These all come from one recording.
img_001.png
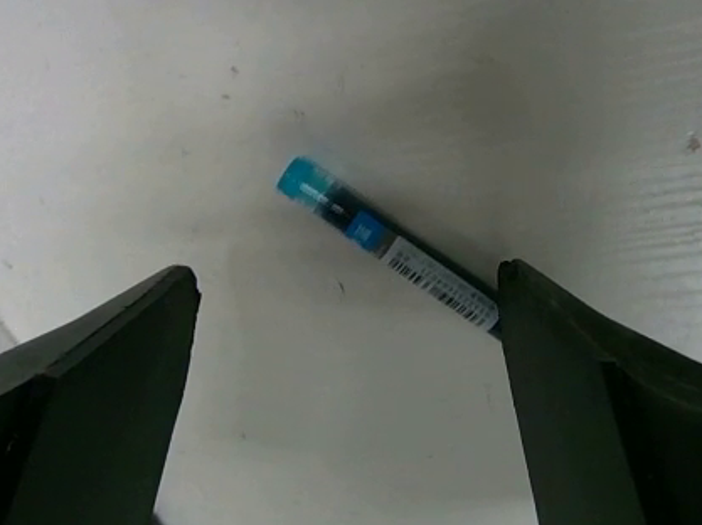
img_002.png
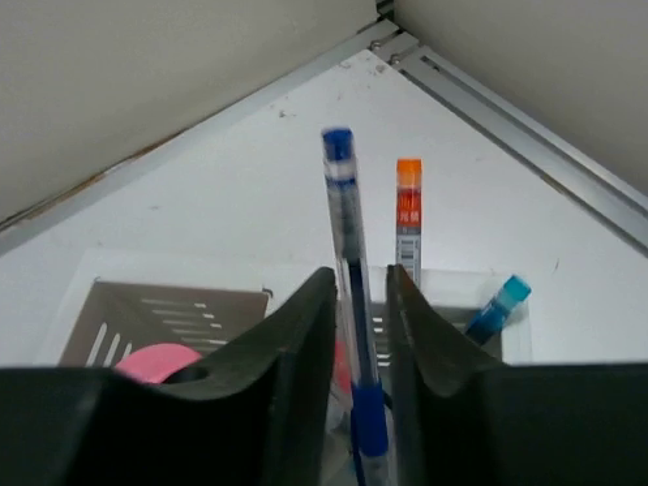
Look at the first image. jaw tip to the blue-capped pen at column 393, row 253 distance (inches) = 0.5
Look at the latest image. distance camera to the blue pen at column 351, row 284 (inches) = 6.1
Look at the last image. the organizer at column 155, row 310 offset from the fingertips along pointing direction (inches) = 1.1
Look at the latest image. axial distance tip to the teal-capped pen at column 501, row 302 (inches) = 0.5
